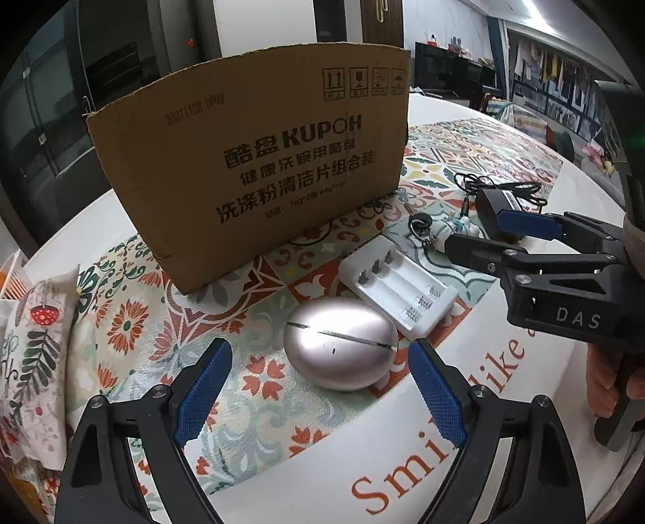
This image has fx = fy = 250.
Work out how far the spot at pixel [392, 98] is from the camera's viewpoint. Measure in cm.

about 15.2 centimetres

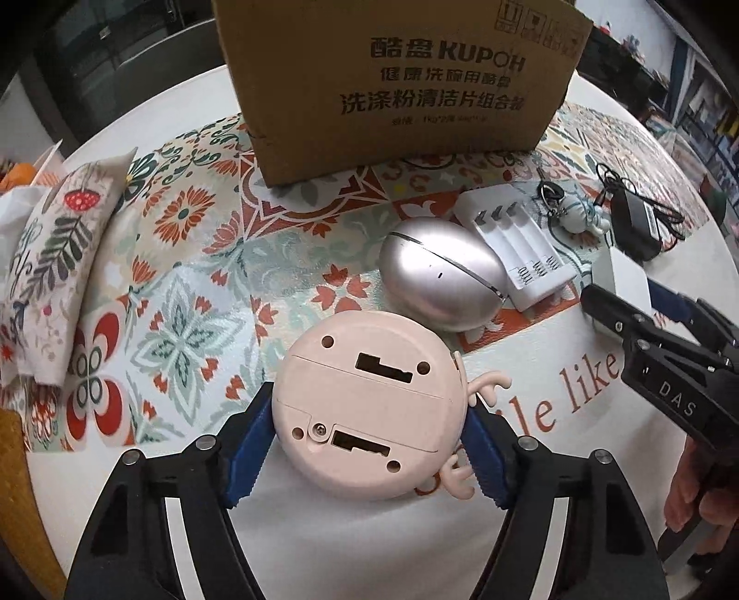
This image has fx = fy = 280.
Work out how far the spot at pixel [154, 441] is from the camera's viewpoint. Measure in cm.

about 10.8 centimetres

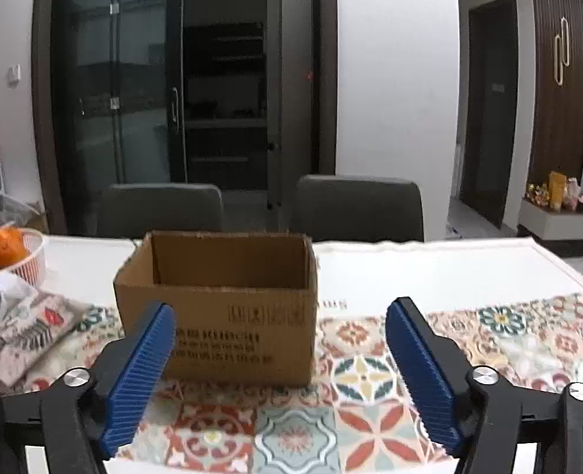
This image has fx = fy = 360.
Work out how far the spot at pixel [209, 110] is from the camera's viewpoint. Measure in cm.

about 310.0 centimetres

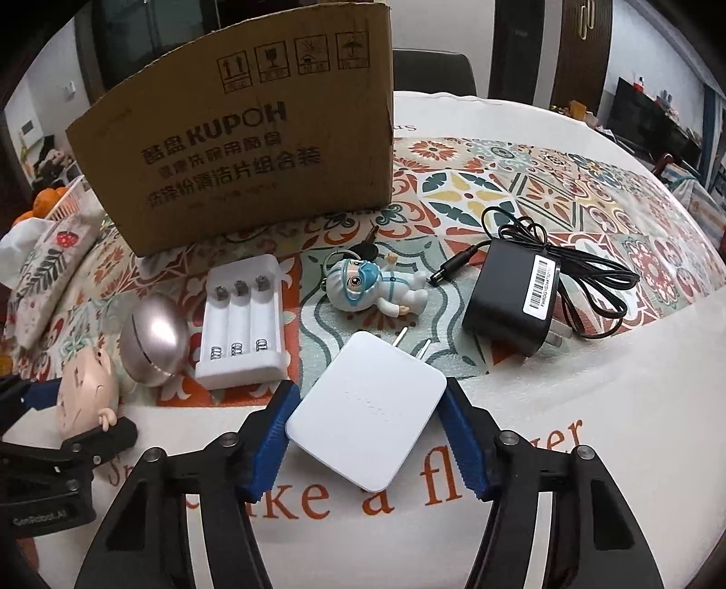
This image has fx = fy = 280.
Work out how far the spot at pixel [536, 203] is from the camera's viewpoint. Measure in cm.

about 20.5 centimetres

